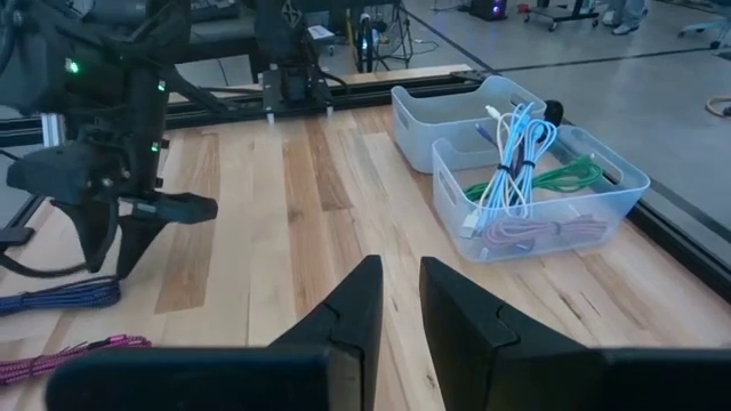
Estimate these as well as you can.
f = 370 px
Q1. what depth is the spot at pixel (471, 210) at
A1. 355mm.

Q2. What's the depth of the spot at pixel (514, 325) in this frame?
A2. 65mm.

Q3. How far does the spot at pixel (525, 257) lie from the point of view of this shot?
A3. 397mm.

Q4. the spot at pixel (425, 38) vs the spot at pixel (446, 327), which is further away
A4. The spot at pixel (425, 38).

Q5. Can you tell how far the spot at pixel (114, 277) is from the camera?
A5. 372mm.

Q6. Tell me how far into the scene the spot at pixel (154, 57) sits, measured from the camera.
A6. 339mm.

